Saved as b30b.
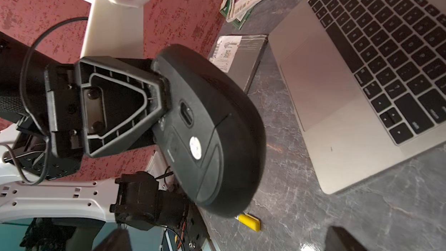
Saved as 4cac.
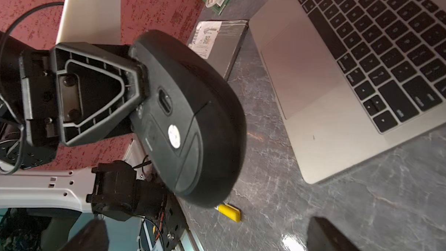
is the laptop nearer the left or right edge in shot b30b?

right

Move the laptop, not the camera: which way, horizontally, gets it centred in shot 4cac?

left

